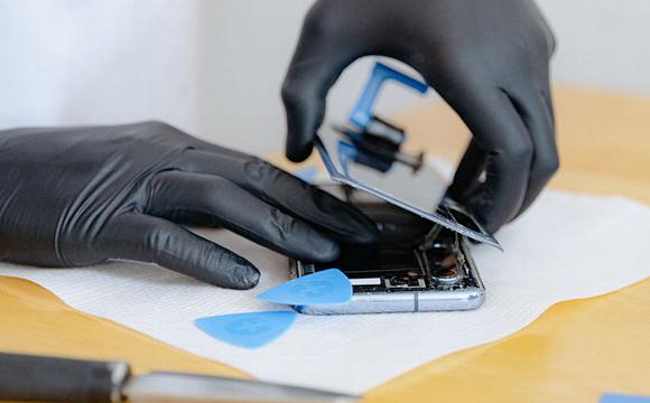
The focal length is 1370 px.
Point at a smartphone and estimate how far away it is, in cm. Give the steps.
Position in the image: (401, 263)
Endpoints: (291, 261), (477, 272)
Apparent span = sqrt((477 - 291)^2 + (272 - 261)^2) = 186 px
Real span: about 7.3 cm
Depth = focal length * real span / apparent span = 1370 * 7.3 / 186 = 53.8 cm
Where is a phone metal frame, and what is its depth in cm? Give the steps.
Position in the image: (401, 297)
Endpoints: (294, 306), (484, 292)
Apparent span = sqrt((484 - 294)^2 + (306 - 292)^2) = 191 px
Real span: about 7.1 cm
Depth = focal length * real span / apparent span = 1370 * 7.1 / 191 = 50.9 cm
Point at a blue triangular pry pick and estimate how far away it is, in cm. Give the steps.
Position in the image: (248, 327)
Endpoints: (201, 329), (293, 322)
Apparent span = sqrt((293 - 201)^2 + (329 - 322)^2) = 92 px
Real span: about 3.4 cm
Depth = focal length * real span / apparent span = 1370 * 3.4 / 92 = 50.6 cm
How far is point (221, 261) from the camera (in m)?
0.530
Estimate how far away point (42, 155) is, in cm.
55.9
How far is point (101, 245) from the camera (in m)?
0.535
